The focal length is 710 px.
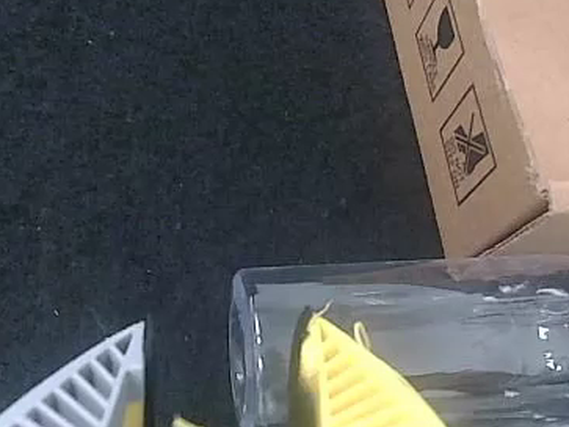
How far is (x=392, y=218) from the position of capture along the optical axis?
21.7 centimetres

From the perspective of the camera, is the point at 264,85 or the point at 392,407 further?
the point at 264,85

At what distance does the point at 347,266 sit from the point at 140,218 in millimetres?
62

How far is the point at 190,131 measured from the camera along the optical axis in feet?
0.726

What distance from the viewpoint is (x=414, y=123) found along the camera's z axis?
0.768 ft

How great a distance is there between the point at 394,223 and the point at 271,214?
0.121ft

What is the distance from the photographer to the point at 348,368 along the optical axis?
0.115 m

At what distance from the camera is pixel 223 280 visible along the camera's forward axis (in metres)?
0.201

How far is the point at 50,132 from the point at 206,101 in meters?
0.049

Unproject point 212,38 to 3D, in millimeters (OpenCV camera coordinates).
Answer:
(-24, -58, 237)

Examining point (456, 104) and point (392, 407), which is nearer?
point (392, 407)

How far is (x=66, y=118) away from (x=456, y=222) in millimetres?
121

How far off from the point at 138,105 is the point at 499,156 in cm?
10.8

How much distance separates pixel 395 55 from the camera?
9.63 inches

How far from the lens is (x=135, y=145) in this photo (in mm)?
217

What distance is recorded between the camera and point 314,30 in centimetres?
24.4

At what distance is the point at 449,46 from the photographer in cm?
21.1

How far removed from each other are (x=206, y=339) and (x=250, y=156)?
60mm

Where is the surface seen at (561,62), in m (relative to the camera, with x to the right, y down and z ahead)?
(0.094, -0.051, 0.253)

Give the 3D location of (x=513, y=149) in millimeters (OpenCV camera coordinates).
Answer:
(55, -15, 180)
